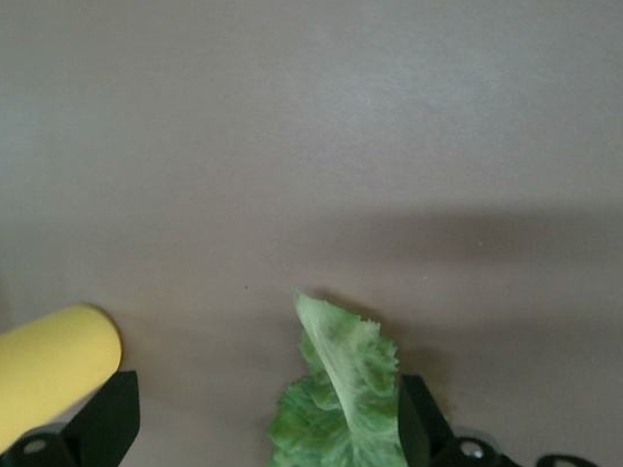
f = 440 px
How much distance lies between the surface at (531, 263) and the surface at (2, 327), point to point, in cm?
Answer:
39.5 centimeters
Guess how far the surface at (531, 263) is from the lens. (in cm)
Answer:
24.1 centimeters
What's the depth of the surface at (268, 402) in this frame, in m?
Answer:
0.304 meters
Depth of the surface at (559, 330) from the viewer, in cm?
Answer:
24.4 centimeters
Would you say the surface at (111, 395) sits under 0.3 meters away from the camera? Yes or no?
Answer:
Yes
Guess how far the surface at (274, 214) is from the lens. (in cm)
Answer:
27.6 centimeters
